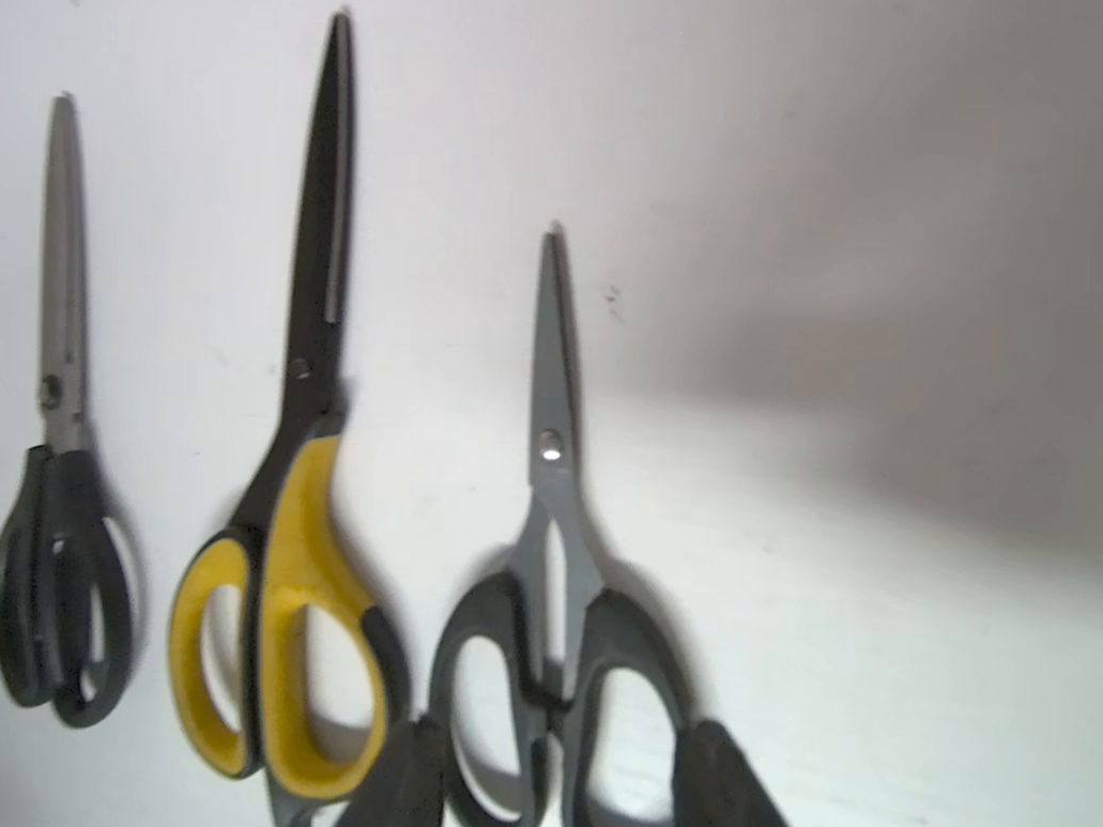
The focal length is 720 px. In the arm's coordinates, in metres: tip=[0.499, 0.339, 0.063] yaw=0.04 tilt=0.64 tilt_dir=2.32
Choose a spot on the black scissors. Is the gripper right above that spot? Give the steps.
Black scissors: at (614, 634)
Spot straight below the gripper: (645, 646)
Error right in the picture ≈ -0.006 m
Error up in the picture ≈ 0.001 m
Picture right, in the arm's axes = (cos(yaw), sin(yaw)) = (cos(0.04), sin(0.04)) = (0.999, 0.040)
Picture up, in the arm's axes = (-sin(yaw), cos(yaw)) = (-0.040, 0.999)
Move = error right × picture right + error up × picture up = -0.006 × (0.999, 0.040) + 0.001 × (-0.040, 0.999) = (-0.006, 0.001) m
Target = tip + move = (0.499, 0.339) + (-0.006, 0.001) = (0.493, 0.340) m
Length of the move = √((-0.006)² + 0.001²) = 0.006 m
Lined up (within 0.02 m)? 0.006 < 0.02, so yes
